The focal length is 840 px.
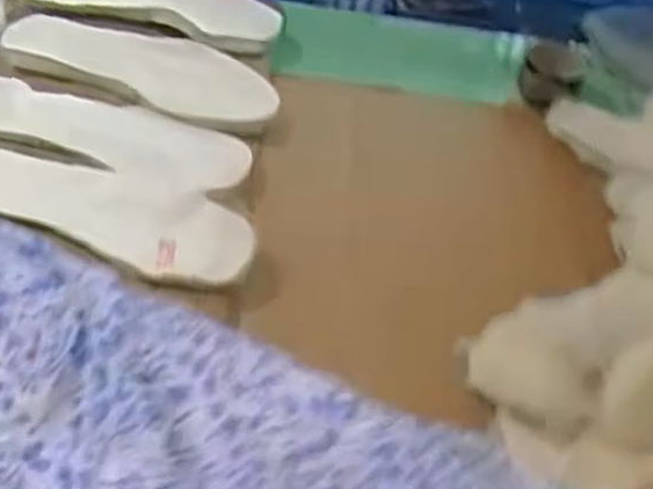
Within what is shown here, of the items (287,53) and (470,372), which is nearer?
(470,372)

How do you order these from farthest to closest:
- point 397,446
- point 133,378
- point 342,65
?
point 342,65 > point 397,446 > point 133,378

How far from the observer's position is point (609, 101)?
0.914 m

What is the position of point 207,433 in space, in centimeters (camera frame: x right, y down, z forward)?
(-4.3, 6.8, 29.8)

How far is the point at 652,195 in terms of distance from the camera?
73.0 cm

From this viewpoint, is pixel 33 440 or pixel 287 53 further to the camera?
pixel 287 53

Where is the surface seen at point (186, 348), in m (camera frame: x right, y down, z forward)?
(-0.052, 0.038, 0.302)

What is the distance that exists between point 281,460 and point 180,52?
56.9 cm

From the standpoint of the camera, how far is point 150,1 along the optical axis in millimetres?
854

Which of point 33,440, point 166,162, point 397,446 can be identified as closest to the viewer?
point 33,440

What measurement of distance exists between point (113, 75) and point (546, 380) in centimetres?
46.9

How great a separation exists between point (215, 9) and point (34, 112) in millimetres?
227

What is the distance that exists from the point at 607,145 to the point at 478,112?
0.399ft

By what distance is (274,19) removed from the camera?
873 millimetres

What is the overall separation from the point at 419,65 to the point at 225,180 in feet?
1.180

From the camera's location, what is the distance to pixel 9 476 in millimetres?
249

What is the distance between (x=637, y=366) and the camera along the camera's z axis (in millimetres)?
593

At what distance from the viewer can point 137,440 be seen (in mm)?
293

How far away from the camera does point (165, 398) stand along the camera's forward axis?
0.954ft

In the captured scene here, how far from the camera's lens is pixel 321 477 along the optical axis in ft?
1.056

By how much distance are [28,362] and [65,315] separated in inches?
0.84

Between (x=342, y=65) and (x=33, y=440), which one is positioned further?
(x=342, y=65)

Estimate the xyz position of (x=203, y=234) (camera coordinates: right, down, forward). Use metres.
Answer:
(-0.101, -0.008, 0.676)
